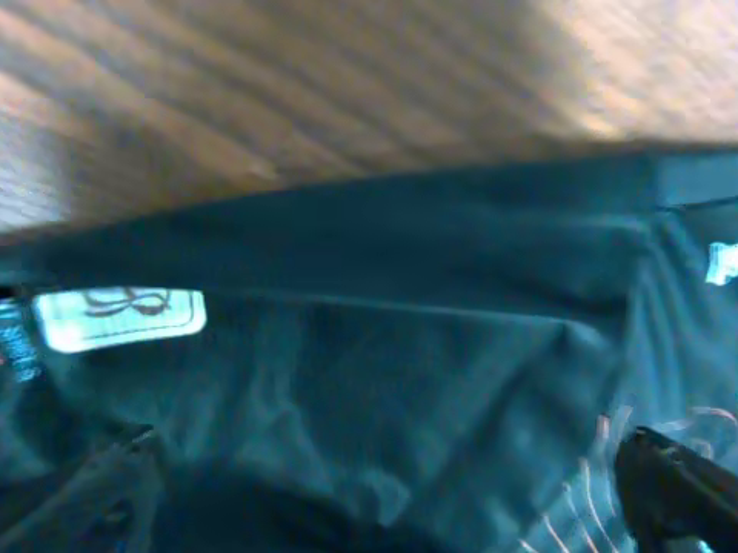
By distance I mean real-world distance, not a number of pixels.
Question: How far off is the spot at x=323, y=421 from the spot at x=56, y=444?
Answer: Just about 6.9 cm.

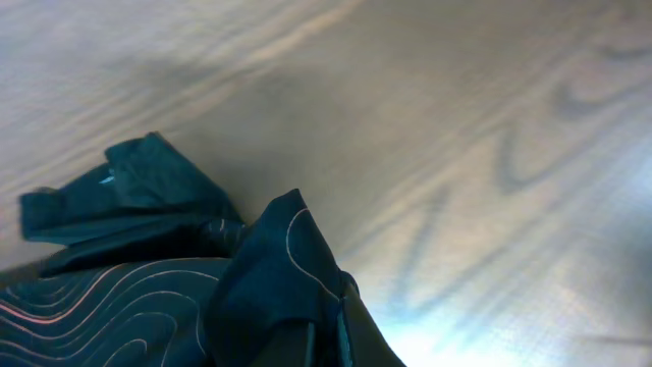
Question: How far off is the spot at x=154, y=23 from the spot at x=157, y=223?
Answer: Just about 19.5 cm.

